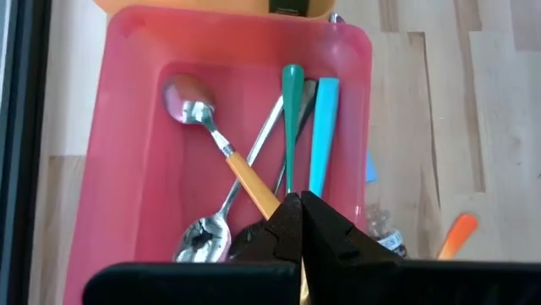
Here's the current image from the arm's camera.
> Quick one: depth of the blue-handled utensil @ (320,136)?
0.240 meters.
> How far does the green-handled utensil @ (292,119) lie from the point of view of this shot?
0.244 meters.
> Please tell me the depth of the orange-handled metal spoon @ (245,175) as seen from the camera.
0.228 meters.
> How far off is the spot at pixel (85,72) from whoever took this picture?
0.255 meters.
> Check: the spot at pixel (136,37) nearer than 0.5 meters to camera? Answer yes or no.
Yes.
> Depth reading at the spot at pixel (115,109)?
0.226 meters.
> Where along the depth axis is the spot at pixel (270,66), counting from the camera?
0.251 meters.
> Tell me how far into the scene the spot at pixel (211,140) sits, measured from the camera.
0.250 meters.
